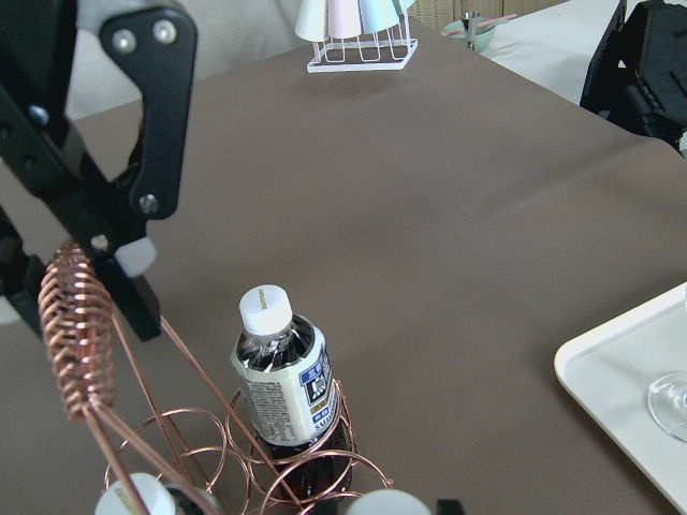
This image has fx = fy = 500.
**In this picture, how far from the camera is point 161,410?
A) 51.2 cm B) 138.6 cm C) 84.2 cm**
A

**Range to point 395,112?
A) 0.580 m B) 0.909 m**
B

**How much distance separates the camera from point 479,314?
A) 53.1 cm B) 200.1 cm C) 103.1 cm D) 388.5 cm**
A

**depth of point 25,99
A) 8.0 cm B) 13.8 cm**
B

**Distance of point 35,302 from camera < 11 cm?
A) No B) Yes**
A

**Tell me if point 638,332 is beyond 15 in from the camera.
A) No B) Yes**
B

